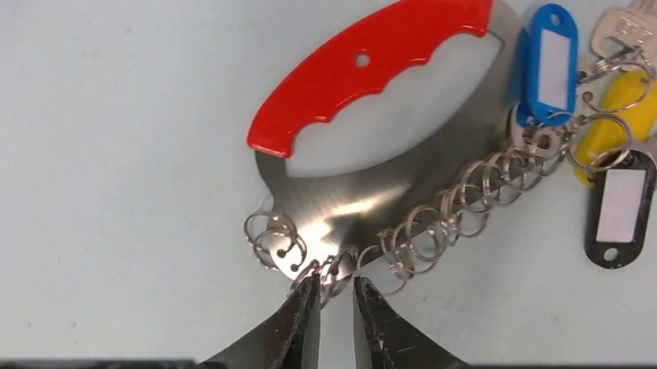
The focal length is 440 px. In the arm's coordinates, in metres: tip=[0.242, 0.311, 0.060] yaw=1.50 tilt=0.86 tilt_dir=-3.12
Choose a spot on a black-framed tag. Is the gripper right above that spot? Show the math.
Black-framed tag: pixel (616, 207)
Where the gripper would land: (348, 272)
Gap right in the image ~ 0.112 m
Gap up in the image ~ 0.028 m
Image right, in the arm's axes = (cos(yaw), sin(yaw)) = (cos(1.50), sin(1.50)) = (0.071, 0.997)
Image up, in the arm's axes = (-sin(yaw), cos(yaw)) = (-0.997, 0.071)
Move = gap right * image right + gap up * image up = 0.112 * (0.071, 0.997) + 0.028 * (-0.997, 0.071) = (-0.020, 0.114) m
New position = tip + move = (0.242, 0.311) + (-0.020, 0.114) = (0.222, 0.425) m
Length of the move = sqrt((-0.020)**2 + 0.114**2) = 0.116 m
Lined up (within 0.02 m)? 0.116 >= 0.02, so no
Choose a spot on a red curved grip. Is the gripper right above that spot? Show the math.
Red curved grip: pixel (368, 71)
Where the gripper would land: (348, 272)
Gap right in the image ~ 0.010 m
Gap up in the image ~ 0.085 m
Image right, in the arm's axes = (cos(yaw), sin(yaw)) = (cos(1.50), sin(1.50)) = (0.071, 0.997)
Image up, in the arm's axes = (-sin(yaw), cos(yaw)) = (-0.997, 0.071)
Move = gap right * image right + gap up * image up = 0.010 * (0.071, 0.997) + 0.085 * (-0.997, 0.071) = (-0.084, 0.016) m
New position = tip + move = (0.242, 0.311) + (-0.084, 0.016) = (0.158, 0.327) m
Length of the move = sqrt((-0.084)**2 + 0.016**2) = 0.086 m
Lined up (within 0.02 m)? 0.086 >= 0.02, so no
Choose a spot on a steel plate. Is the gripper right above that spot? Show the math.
Steel plate: pixel (425, 178)
Where the gripper would land: (348, 272)
Gap right in the image ~ 0.033 m
Gap up in the image ~ 0.040 m
Image right, in the arm's axes = (cos(yaw), sin(yaw)) = (cos(1.50), sin(1.50)) = (0.071, 0.997)
Image up, in the arm's axes = (-sin(yaw), cos(yaw)) = (-0.997, 0.071)
Move = gap right * image right + gap up * image up = 0.033 * (0.071, 0.997) + 0.040 * (-0.997, 0.071) = (-0.038, 0.036) m
New position = tip + move = (0.242, 0.311) + (-0.038, 0.036) = (0.204, 0.347) m
Length of the move = sqrt((-0.038)**2 + 0.036**2) = 0.052 m
Lined up (within 0.02 m)? 0.052 >= 0.02, so no
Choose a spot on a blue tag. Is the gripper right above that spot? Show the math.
Blue tag: pixel (551, 63)
Where the gripper would land: (348, 272)
Gap right in the image ~ 0.082 m
Gap up in the image ~ 0.085 m
Image right, in the arm's axes = (cos(yaw), sin(yaw)) = (cos(1.50), sin(1.50)) = (0.071, 0.997)
Image up, in the arm's axes = (-sin(yaw), cos(yaw)) = (-0.997, 0.071)
Move = gap right * image right + gap up * image up = 0.082 * (0.071, 0.997) + 0.085 * (-0.997, 0.071) = (-0.079, 0.088) m
New position = tip + move = (0.242, 0.311) + (-0.079, 0.088) = (0.163, 0.399) m
Length of the move = sqrt((-0.079)**2 + 0.088**2) = 0.118 m
Lined up (within 0.02 m)? 0.118 >= 0.02, so no
